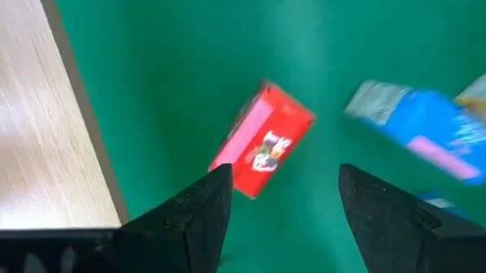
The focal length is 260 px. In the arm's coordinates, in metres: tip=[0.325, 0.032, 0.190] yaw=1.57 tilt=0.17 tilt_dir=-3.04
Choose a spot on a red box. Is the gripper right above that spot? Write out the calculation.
Red box: at (273, 121)
Going straight down, the gripper lands at: (280, 139)
Error right in the image ~ -0.005 m
Error up in the image ~ 0.012 m
Image right, in the arm's axes = (cos(yaw), sin(yaw)) = (cos(1.57), sin(1.57)) = (0.001, 1.000)
Image up, in the arm's axes = (-sin(yaw), cos(yaw)) = (-1.000, 0.001)
Move = error right * image right + error up * image up = -0.005 * (0.001, 1.000) + 0.012 * (-1.000, 0.001) = (-0.012, -0.005) m
Goal = tip + move = (0.325, 0.032) + (-0.012, -0.005) = (0.313, 0.027) m
Length of the move = sqrt((-0.012)**2 + (-0.005)**2) = 0.013 m
Lined up (within 0.02 m)? 0.013 < 0.02, so yes
